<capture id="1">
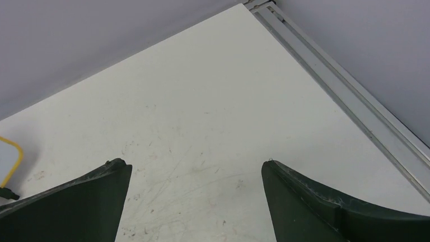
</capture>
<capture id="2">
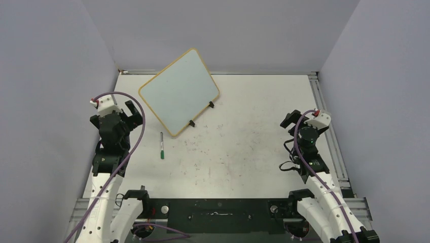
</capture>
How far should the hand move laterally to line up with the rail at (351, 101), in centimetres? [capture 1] 22.9 cm to the right.
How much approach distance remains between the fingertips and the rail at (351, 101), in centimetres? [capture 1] Around 18.6 cm.
